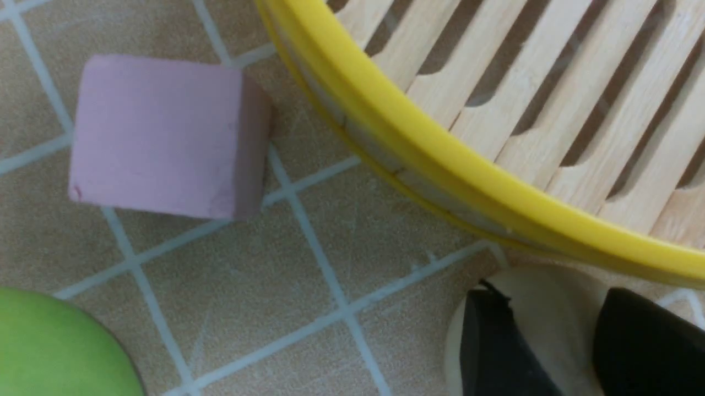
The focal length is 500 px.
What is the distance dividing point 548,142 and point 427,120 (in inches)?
1.96

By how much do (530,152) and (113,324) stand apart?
4.69 inches

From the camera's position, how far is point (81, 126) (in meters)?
0.105

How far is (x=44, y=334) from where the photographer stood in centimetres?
9.6

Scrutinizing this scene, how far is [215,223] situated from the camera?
13.9 cm

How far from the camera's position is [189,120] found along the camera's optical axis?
0.346 ft

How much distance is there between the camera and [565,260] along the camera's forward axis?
5.62 inches

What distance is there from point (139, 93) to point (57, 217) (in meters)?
0.055

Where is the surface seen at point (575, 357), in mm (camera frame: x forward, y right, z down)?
(110, 48, 34)

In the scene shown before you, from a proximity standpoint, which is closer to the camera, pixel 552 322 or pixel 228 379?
pixel 552 322

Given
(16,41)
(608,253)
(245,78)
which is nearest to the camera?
(608,253)

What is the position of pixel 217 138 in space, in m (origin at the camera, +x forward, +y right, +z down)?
(0.106, -0.029, -0.014)

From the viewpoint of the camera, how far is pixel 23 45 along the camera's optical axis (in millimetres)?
138

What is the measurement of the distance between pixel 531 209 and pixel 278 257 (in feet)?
0.252

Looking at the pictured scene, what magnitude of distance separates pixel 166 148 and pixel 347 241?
0.057m

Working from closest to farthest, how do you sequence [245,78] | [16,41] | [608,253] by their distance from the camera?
1. [608,253]
2. [245,78]
3. [16,41]

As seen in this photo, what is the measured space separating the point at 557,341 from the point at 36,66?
152 mm

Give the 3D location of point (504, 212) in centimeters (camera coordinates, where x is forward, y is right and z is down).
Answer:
(8.8, 2.6, 0.1)

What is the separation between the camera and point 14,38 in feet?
0.451

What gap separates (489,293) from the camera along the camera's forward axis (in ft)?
0.365

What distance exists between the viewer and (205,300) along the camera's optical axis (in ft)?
0.455

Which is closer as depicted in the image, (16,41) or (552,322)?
(552,322)
